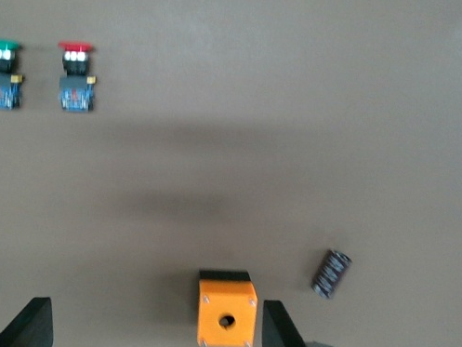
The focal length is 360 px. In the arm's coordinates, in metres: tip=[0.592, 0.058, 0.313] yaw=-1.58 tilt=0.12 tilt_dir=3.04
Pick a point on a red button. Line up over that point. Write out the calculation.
Red button: pixel (75, 80)
Going straight down, the gripper lands at: (176, 167)
Offset right in the picture ≈ -0.115 m
Offset up in the picture ≈ 0.110 m
Picture right, in the arm's axes = (cos(yaw), sin(yaw)) = (cos(-1.58), sin(-1.58)) = (-0.009, -1.000)
Picture up, in the arm's axes = (-sin(yaw), cos(yaw)) = (1.000, -0.009)
Move = offset right × picture right + offset up × picture up = -0.115 × (-0.009, -1.000) + 0.110 × (1.000, -0.009) = (0.111, 0.114) m
Target = tip + move = (0.592, 0.058) + (0.111, 0.114) = (0.703, 0.172) m
Distance to move = √(0.111² + 0.114²) = 0.159 m
Lined up before moving (within 0.02 m)? 0.159 ≥ 0.02, so no
